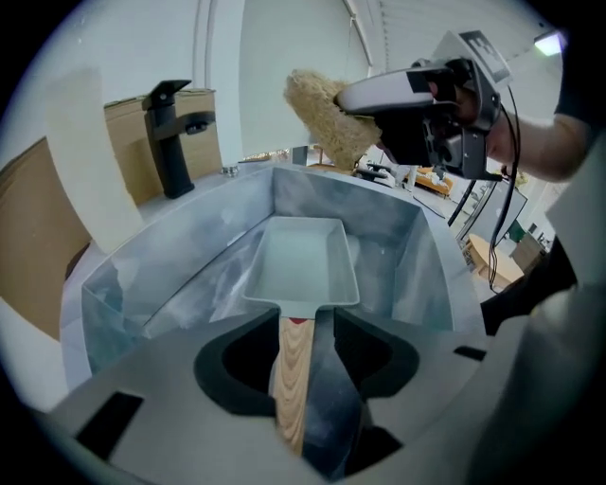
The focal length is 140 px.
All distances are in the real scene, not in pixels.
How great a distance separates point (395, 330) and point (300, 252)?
0.243 metres

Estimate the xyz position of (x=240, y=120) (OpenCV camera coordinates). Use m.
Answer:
(-0.292, -0.543, 0.500)

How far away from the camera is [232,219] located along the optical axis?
275 millimetres

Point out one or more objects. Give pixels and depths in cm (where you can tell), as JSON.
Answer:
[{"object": "pan", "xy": [301, 260], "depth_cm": 27.5}, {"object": "scrubber", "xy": [321, 107]}]

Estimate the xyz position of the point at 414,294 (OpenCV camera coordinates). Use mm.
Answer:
(145, 72, 158)

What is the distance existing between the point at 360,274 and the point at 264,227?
24.8cm

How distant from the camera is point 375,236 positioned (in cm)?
31.2

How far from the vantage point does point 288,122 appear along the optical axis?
2.542 feet

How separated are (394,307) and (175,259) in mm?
366

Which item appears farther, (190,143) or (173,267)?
(190,143)

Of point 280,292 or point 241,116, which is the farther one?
point 241,116

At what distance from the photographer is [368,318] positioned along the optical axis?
6.9 centimetres

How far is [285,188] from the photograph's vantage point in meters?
0.348

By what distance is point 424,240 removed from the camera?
181 mm

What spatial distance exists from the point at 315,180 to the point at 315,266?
18.4cm

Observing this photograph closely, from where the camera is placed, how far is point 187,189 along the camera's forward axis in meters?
0.202

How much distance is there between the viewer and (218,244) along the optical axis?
264mm

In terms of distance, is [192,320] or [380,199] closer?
[192,320]
